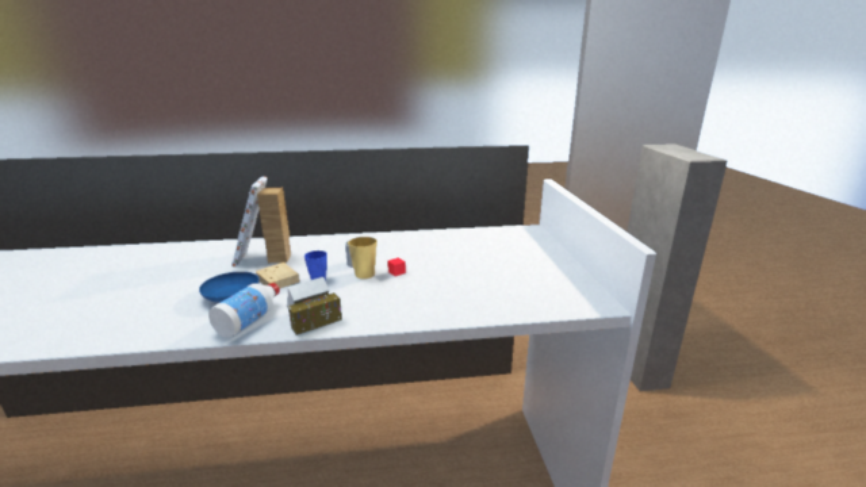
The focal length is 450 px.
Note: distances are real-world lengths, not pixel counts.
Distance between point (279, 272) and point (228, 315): 24.4 cm
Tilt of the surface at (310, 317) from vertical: 0°
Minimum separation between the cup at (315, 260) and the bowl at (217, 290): 10.7 cm
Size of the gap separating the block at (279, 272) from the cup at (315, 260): 2.0 cm
